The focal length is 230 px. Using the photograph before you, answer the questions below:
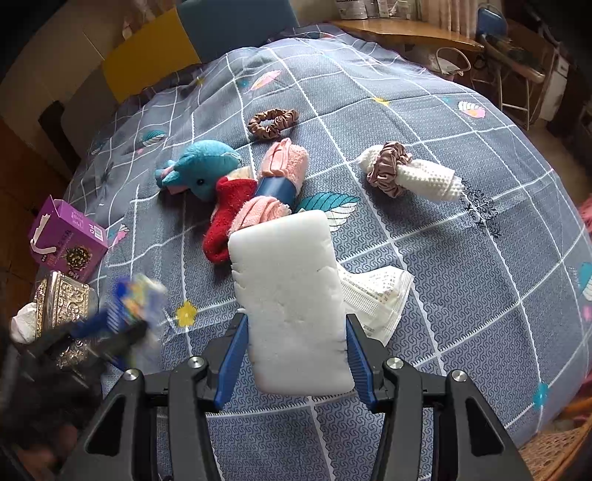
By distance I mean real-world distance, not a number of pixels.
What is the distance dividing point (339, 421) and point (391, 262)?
137mm

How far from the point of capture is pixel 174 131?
420 millimetres

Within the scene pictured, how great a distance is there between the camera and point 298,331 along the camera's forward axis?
0.352 feet

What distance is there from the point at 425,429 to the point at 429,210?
19.8 centimetres

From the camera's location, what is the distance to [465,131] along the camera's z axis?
8.44 inches

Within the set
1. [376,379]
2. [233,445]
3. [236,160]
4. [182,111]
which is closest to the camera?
[376,379]

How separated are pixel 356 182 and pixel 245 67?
1.245 ft

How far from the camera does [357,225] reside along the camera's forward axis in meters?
0.205

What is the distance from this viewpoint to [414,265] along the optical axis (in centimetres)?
17.5

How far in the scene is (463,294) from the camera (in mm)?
153

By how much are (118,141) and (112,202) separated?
0.899 feet

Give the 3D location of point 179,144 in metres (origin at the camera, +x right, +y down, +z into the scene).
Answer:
(-0.212, -0.210, 0.343)

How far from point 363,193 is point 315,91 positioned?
8.61 inches

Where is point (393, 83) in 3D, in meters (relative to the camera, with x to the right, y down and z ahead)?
(0.176, -0.310, 0.285)

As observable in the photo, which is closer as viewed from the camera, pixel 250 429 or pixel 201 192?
pixel 250 429

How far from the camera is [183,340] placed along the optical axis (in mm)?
200

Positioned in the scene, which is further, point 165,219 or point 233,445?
point 165,219

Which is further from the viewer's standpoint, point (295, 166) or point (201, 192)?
point (201, 192)

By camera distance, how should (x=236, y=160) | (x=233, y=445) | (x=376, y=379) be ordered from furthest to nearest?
(x=236, y=160)
(x=233, y=445)
(x=376, y=379)

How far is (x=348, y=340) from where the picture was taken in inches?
3.98

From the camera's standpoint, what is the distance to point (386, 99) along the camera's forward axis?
0.264 metres

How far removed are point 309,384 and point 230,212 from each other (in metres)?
0.173

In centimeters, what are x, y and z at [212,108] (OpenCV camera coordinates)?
(-15.8, -29.1, 35.1)
